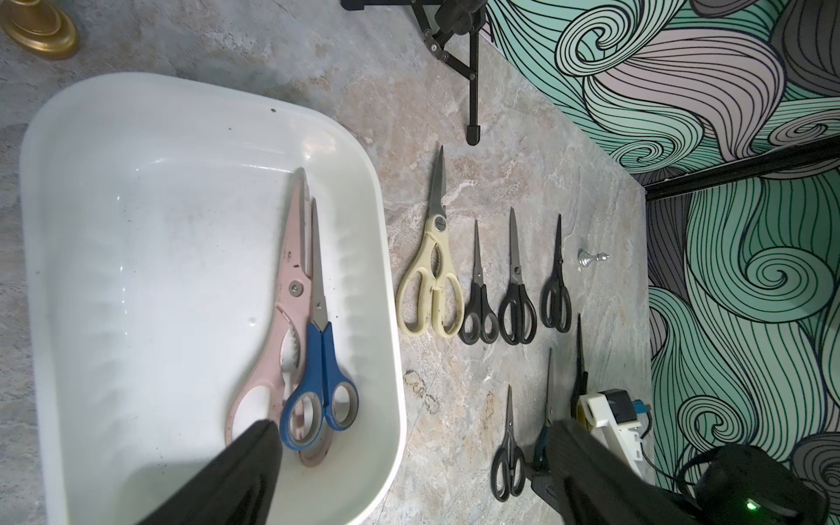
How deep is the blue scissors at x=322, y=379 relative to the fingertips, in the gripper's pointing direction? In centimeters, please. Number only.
9.7
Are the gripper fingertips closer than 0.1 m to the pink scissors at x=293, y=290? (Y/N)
N
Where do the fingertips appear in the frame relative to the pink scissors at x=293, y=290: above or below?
below
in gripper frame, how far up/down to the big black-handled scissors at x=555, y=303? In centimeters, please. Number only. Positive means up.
-15.7
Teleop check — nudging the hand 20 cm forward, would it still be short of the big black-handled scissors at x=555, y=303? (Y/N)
Y
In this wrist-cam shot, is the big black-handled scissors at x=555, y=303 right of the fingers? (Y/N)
Y
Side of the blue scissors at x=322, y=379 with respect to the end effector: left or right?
left
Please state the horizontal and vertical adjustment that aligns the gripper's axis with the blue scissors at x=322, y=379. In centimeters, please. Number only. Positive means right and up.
[-6.9, -8.2]
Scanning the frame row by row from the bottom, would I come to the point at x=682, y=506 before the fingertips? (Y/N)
Y
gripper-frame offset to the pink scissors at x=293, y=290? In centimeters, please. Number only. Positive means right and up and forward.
[-9.2, -2.9, 12.9]
